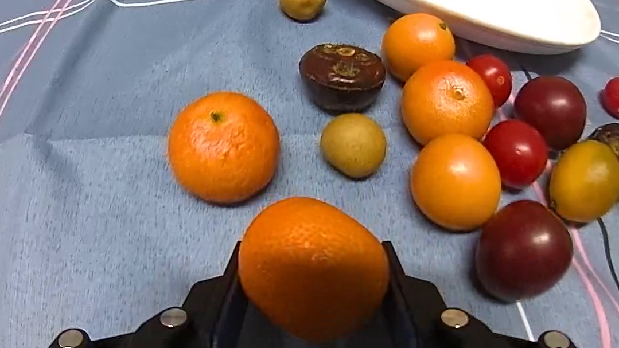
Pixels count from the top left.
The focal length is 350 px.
- the blue cloth near (26, 210) distance from lens: 12.4 cm.
- the yellow-green fruit near (354, 145) measured width: 2.7 cm.
